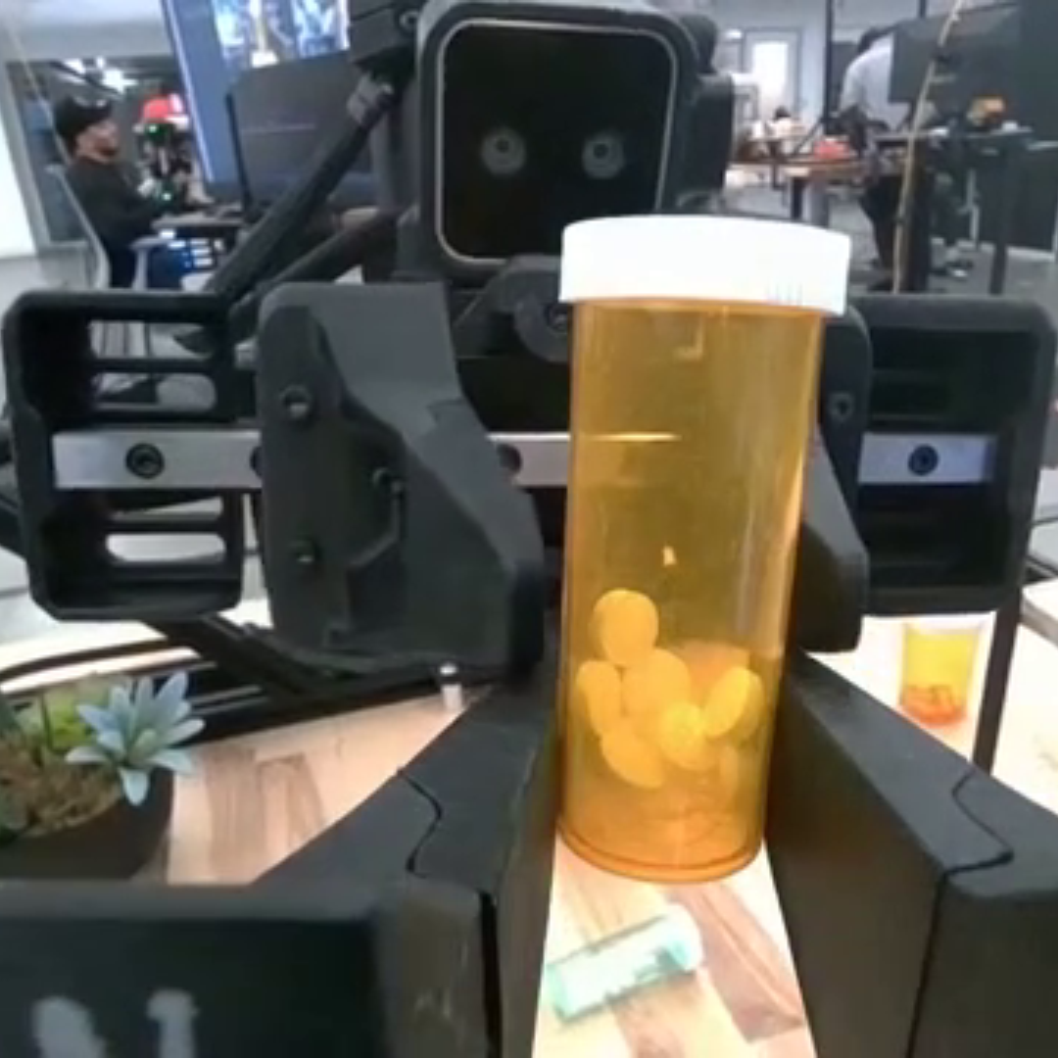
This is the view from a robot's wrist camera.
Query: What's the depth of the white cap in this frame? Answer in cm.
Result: Around 8 cm.
